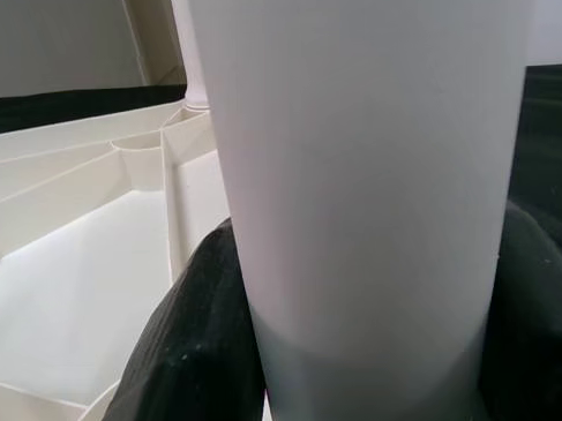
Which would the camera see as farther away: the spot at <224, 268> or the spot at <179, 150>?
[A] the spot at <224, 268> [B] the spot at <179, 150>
[B]
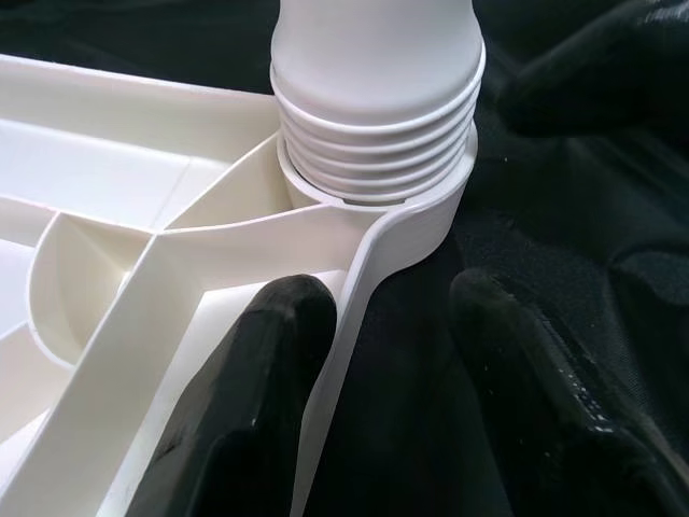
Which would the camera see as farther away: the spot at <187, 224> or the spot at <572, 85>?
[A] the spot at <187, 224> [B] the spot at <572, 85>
[A]
